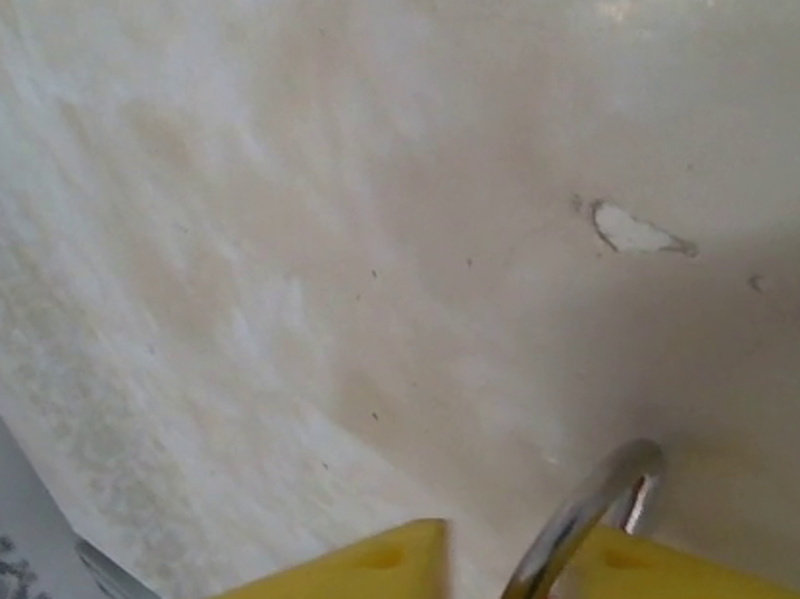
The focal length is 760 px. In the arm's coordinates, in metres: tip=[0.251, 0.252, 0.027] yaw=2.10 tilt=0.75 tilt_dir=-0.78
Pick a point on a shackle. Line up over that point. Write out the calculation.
Shackle: at (558, 542)
Where the gripper would land: (587, 473)
Gap right in the image ≈ 0.007 m (measured parallel to the ground, though from here the point appears left of the landing spot)
Gap up in the image ≈ 0.008 m (measured parallel to the ground, though from here the point appears below the landing spot)
Image right, in the arm's axes = (cos(yaw), sin(yaw)) = (cos(2.10), sin(2.10)) = (-0.505, 0.863)
Image up, in the arm's axes = (-sin(yaw), cos(yaw)) = (-0.863, -0.505)
Move = gap right · image right + gap up · image up = 0.007 · (-0.505, 0.863) + 0.008 · (-0.863, -0.505) = (-0.010, 0.002) m
Goal = tip + move = (0.251, 0.252) + (-0.010, 0.002) = (0.241, 0.254) m
Distance to move = √((-0.010)² + 0.002²) = 0.010 m
Lined up to begin with (within 0.02 m)? 0.010 < 0.02, so yes
